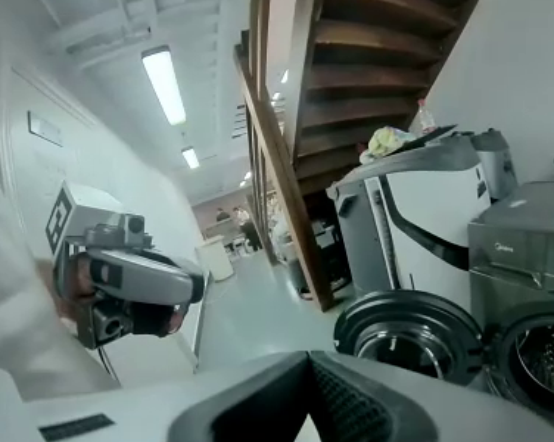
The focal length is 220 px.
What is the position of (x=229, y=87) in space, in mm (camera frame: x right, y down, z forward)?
(-631, -1672, 2649)

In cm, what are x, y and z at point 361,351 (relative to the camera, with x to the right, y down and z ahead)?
(24.7, 39.2, 56.6)

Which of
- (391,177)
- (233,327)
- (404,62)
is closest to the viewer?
(391,177)

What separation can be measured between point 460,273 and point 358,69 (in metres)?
1.39

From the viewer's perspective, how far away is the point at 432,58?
4.132ft

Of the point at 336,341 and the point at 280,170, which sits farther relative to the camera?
the point at 280,170

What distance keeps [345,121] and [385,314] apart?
4.836 ft

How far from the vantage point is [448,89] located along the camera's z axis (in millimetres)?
1334

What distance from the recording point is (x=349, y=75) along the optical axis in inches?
50.50

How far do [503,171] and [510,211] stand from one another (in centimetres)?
95.6

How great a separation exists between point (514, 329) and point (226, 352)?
2.05 m

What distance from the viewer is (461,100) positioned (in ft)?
4.14

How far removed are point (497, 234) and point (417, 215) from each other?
369mm

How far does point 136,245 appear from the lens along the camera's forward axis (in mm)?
221

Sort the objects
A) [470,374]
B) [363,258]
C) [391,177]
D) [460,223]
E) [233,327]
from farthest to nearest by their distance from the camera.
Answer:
1. [233,327]
2. [363,258]
3. [391,177]
4. [460,223]
5. [470,374]

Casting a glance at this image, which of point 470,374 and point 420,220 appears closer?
point 470,374

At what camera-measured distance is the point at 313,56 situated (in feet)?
3.67

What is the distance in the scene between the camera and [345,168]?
2013mm

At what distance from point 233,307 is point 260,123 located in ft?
7.22

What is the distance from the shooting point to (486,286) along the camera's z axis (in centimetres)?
39.8

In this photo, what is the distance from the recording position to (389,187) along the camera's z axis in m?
0.79

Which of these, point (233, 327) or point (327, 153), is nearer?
point (327, 153)

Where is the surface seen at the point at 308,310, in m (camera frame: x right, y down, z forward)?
(0.300, 0.883, 2.073)
